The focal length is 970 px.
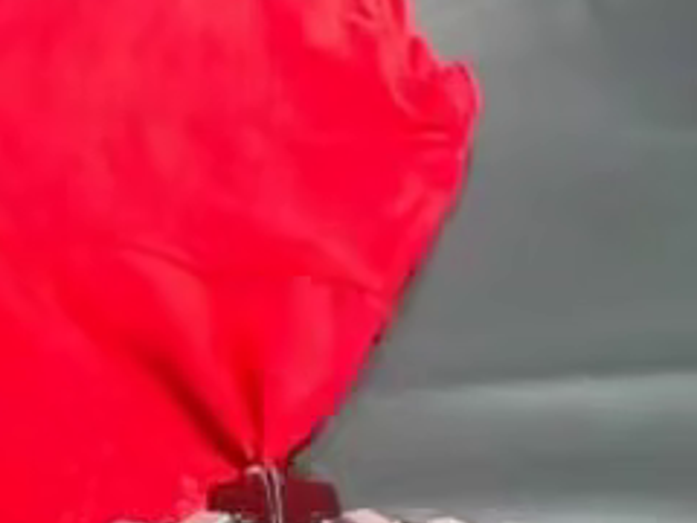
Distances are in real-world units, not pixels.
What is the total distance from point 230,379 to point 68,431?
0.045 m

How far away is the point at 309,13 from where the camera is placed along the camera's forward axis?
36.9 centimetres

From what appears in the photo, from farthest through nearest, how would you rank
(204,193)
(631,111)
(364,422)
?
(631,111)
(204,193)
(364,422)

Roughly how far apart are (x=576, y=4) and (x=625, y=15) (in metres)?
0.021

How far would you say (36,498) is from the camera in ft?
0.775

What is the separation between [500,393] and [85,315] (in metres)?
0.113

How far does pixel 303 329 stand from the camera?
0.257 metres

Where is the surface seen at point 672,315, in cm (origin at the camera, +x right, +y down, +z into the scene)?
(9.2, 1.6, 29.2)

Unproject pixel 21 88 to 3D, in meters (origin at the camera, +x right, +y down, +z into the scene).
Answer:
(-0.112, -0.059, 0.316)

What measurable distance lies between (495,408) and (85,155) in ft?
0.481

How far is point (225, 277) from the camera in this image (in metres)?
0.271

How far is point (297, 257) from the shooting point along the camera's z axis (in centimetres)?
28.0

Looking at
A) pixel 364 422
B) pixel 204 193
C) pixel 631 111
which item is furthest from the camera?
pixel 631 111

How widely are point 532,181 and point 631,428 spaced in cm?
10.1

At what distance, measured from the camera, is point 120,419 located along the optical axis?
0.820ft

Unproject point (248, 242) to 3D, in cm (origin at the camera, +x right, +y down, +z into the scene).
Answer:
(-3.0, -0.6, 28.1)

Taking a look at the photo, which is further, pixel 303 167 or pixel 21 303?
pixel 303 167

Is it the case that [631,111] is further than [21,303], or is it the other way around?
[631,111]

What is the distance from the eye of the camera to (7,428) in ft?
0.745

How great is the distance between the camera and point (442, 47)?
1.278 feet

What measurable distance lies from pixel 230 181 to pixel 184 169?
0.050ft

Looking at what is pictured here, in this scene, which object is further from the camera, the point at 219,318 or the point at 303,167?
the point at 303,167

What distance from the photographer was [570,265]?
303mm
